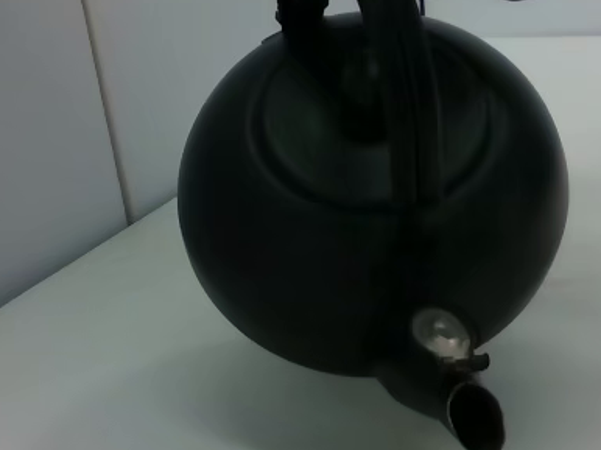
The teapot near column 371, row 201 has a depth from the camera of 26.8cm.
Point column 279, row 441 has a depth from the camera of 33.5cm.
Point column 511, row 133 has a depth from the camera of 27.3cm.
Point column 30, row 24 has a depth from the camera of 46.9cm.
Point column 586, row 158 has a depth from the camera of 54.8cm.
